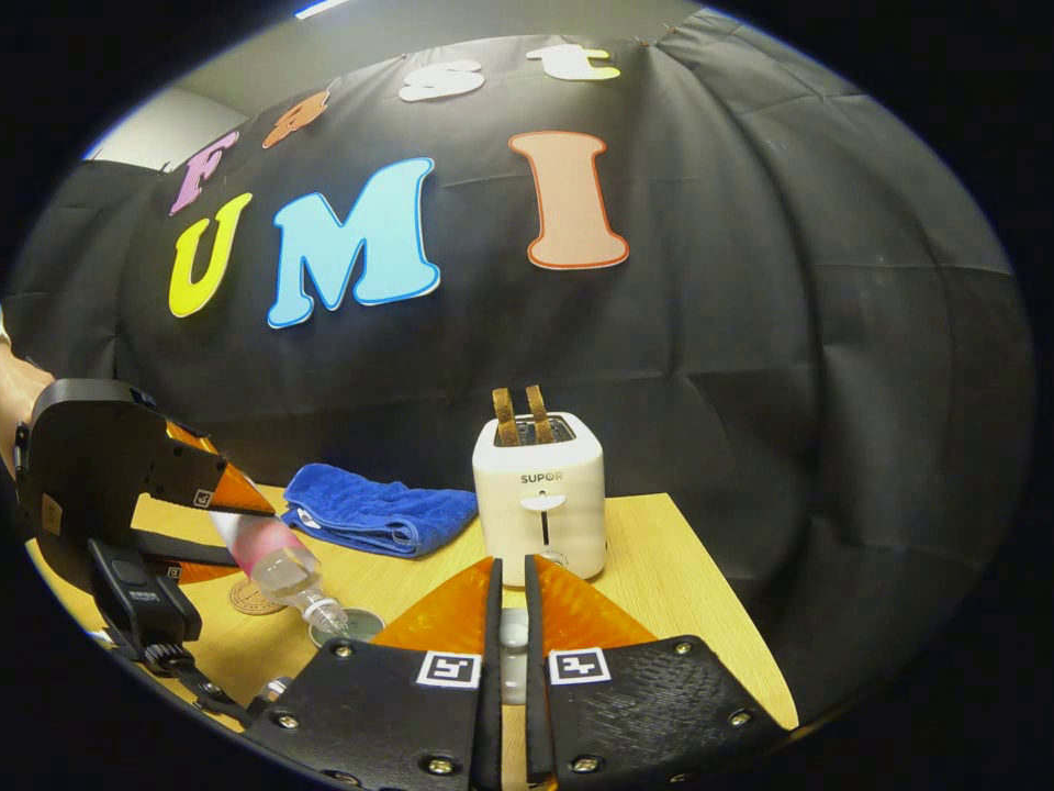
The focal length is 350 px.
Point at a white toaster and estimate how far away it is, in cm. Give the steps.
Position in the image: (538, 481)
Endpoints: (478, 506), (602, 491)
Apparent size = √((602 - 478)² + (506 - 491)²) = 125 px
Physical size ≈ 11.3 cm
Distance from the camera = focal length · physical size / apparent size = 350 · 11.3 / 125 = 31.6 cm
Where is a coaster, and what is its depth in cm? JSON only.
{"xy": [250, 594], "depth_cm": 25.9}
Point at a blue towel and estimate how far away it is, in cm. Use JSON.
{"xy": [397, 520], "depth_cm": 41.0}
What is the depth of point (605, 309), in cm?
49.0
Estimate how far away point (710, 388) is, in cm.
46.3
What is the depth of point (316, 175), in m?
0.470
